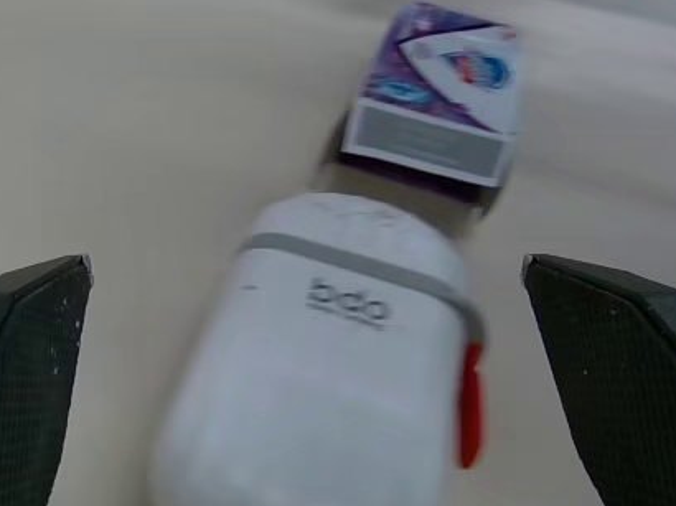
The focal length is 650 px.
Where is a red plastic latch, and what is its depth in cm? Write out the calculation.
Pixel: (470, 399)
Edge pixels: (470, 345), (470, 467)
Apparent size = 467 − 345 = 122 px
Physical size ≈ 2.9 cm
Depth = focal length × physical size ÷ apparent size = 650 × 2.9 ÷ 122 = 15.5 cm
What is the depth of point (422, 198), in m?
0.24
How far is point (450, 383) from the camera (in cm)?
14.6
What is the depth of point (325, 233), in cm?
16.5
